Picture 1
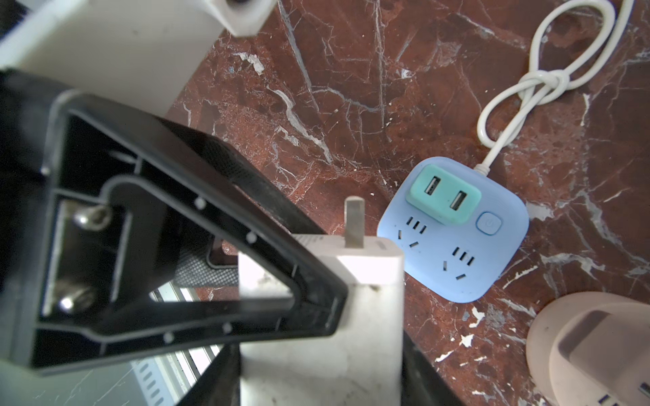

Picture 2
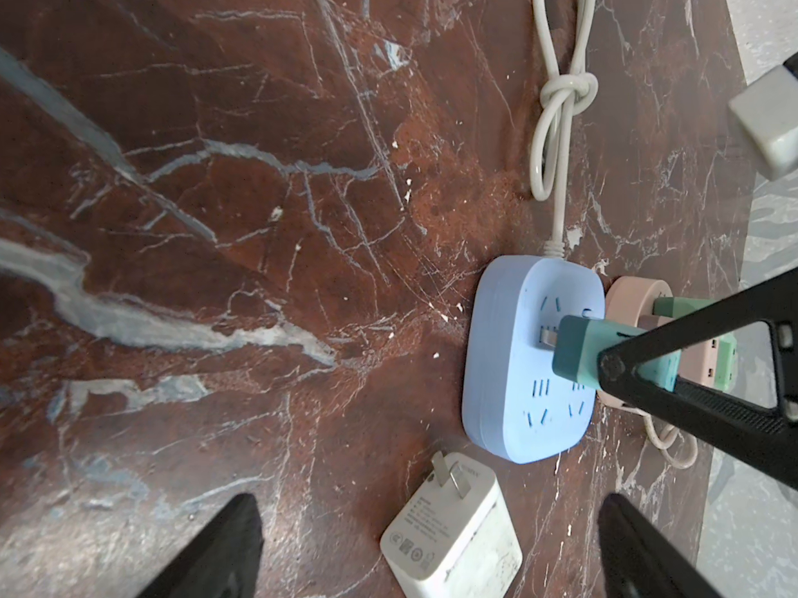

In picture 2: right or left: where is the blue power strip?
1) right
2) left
1

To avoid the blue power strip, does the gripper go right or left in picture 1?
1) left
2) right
1

